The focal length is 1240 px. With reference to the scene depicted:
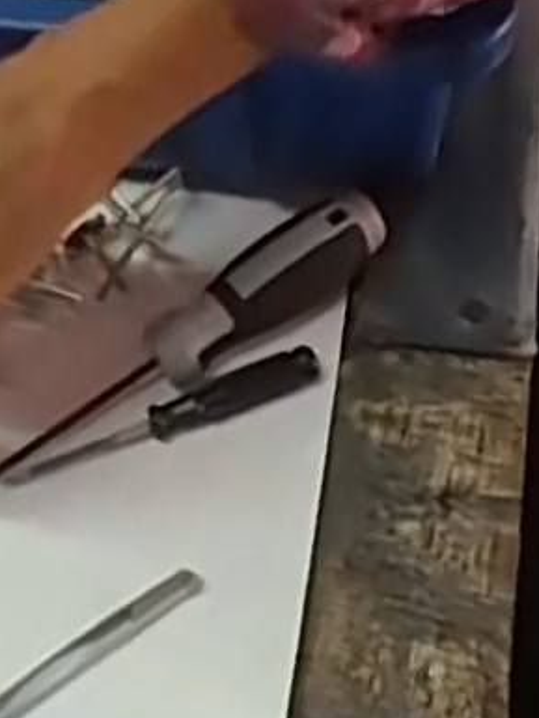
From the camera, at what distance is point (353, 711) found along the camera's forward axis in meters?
0.305

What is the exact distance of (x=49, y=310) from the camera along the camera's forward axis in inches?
14.78

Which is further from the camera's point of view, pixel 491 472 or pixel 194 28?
pixel 491 472

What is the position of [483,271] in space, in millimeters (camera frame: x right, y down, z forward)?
(64, -26, 374)

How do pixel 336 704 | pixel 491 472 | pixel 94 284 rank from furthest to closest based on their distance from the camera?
1. pixel 94 284
2. pixel 491 472
3. pixel 336 704

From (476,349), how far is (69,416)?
4.68 inches

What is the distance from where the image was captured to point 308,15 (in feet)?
0.927

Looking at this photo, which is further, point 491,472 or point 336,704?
point 491,472

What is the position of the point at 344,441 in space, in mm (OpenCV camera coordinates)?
(21, 23, 351)

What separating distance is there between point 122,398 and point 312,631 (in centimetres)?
8.7

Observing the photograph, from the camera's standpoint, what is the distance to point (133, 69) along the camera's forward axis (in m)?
0.276

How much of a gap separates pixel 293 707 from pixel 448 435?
90 mm

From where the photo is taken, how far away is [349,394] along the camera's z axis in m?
0.359

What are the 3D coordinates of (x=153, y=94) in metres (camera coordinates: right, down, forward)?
(-0.026, -0.059, 0.280)

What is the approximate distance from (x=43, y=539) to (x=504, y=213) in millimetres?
169

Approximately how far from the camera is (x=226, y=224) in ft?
1.294

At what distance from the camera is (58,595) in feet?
1.070

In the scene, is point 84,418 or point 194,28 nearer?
point 194,28

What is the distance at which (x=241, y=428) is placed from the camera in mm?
351

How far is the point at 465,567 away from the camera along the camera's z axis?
0.326 meters

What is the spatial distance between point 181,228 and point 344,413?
8.3 cm

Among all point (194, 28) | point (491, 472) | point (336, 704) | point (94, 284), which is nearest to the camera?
point (194, 28)

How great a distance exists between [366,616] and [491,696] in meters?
0.037
